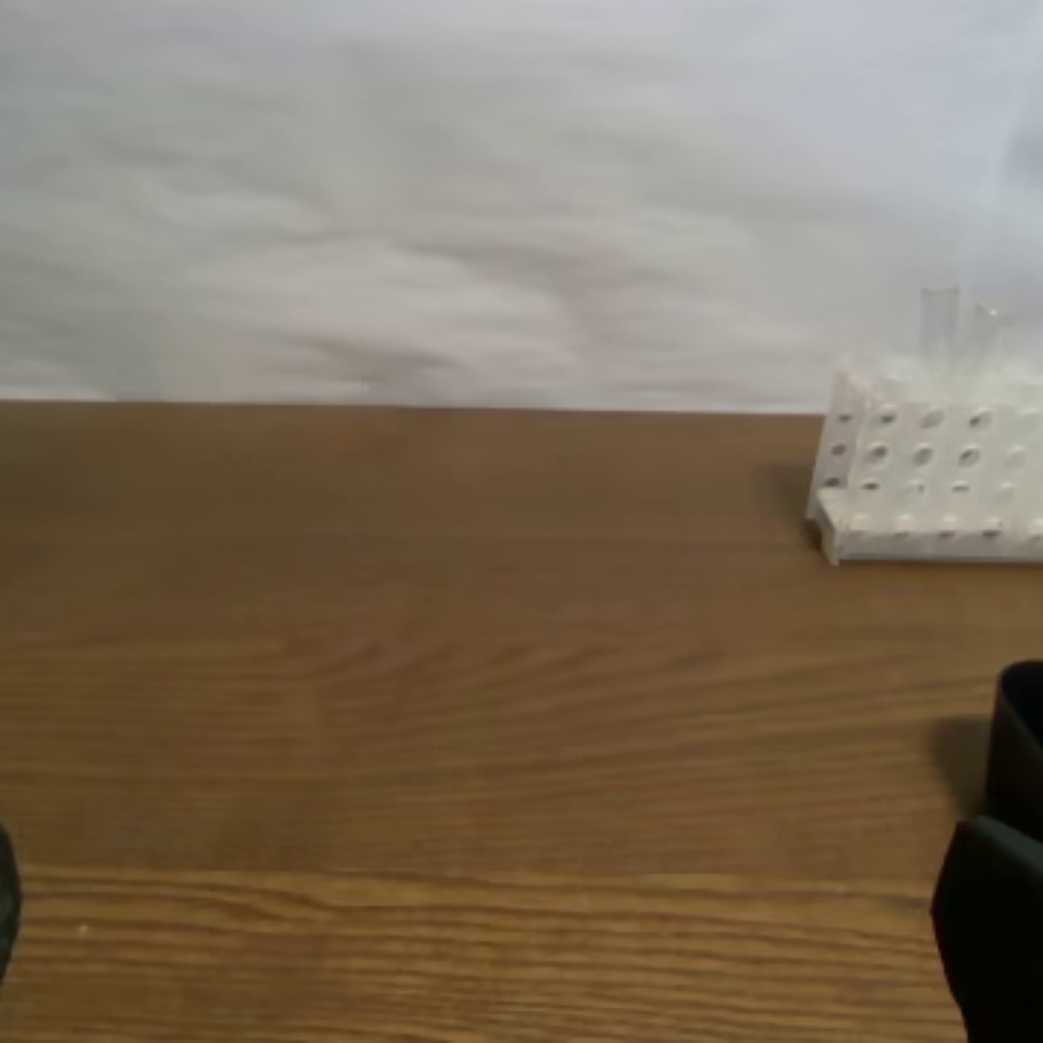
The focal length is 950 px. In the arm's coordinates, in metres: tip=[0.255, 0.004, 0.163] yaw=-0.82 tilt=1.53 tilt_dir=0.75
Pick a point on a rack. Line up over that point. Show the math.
Rack: at (1029, 470)
Spot straight below the gripper: below the picture
Error right in the picture ≈ 0.245 m
Error up in the picture ≈ 0.347 m
Picture right, in the arm's axes = (cos(yaw), sin(yaw)) = (cos(-0.82), sin(-0.82)) = (0.682, -0.731)
Picture up, in the arm's axes = (-sin(yaw), cos(yaw)) = (0.731, 0.682)
Move = error right × picture right + error up × picture up = 0.245 × (0.682, -0.731) + 0.347 × (0.731, 0.682) = (0.421, 0.058) m
New position = tip + move = (0.255, 0.004) + (0.421, 0.058) = (0.676, 0.062) m
Length of the move = √(0.421² + 0.058²) = 0.425 m
Lined up before the move (within 0.02 m)? 0.425 ≥ 0.02, so no
